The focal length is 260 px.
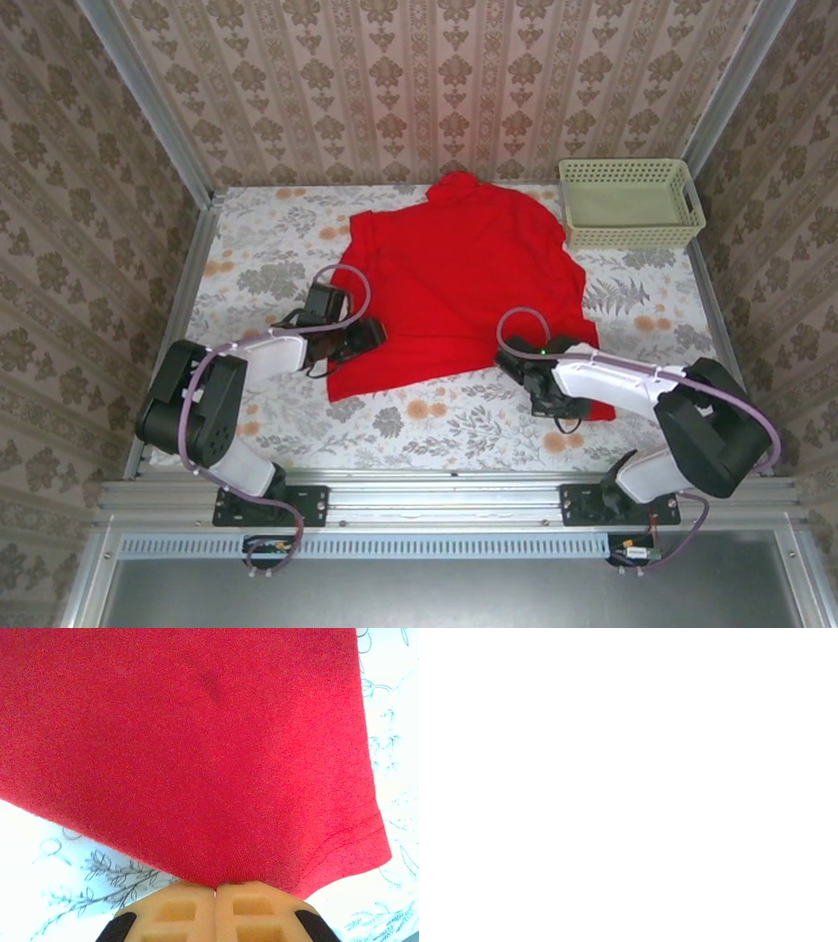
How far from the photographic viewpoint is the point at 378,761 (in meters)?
0.13

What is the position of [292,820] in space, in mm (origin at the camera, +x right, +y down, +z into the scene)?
(37, 16, 116)

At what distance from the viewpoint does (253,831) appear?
4.24 inches

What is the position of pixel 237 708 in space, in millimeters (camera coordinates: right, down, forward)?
(10, -30, 99)

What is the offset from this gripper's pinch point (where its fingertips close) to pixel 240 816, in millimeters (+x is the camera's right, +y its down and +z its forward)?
(11, -22, 12)

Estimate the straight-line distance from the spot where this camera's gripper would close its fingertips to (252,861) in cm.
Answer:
1.9

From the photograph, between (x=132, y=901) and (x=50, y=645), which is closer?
(x=50, y=645)

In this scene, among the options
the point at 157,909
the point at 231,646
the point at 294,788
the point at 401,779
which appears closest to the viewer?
the point at 157,909

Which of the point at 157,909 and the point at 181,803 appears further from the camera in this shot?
the point at 181,803

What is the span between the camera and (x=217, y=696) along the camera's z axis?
9.6cm

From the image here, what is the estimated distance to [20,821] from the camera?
0.271ft

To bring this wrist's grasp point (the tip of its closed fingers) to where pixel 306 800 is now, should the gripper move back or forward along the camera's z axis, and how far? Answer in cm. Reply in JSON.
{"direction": "forward", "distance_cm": 2.5}

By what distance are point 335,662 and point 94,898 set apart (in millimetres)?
137

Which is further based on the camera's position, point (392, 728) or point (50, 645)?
point (392, 728)

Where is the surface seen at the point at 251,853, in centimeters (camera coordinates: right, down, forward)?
(1.6, 2.8, 10.5)

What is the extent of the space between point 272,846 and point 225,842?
23 mm

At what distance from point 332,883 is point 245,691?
111 millimetres

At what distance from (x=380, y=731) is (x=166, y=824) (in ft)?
0.38

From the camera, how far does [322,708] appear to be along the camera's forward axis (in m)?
0.11

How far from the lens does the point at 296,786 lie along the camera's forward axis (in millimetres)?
114

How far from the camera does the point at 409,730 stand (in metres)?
0.14

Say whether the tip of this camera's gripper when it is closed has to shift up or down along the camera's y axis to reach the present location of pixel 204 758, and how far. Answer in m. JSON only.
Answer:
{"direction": "up", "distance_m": 0.046}

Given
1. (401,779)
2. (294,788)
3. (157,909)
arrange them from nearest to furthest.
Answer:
(157,909) → (294,788) → (401,779)

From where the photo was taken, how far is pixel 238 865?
9.9 centimetres

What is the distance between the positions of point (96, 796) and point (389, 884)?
173 millimetres

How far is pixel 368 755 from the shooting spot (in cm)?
12.6

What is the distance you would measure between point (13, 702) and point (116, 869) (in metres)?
0.07
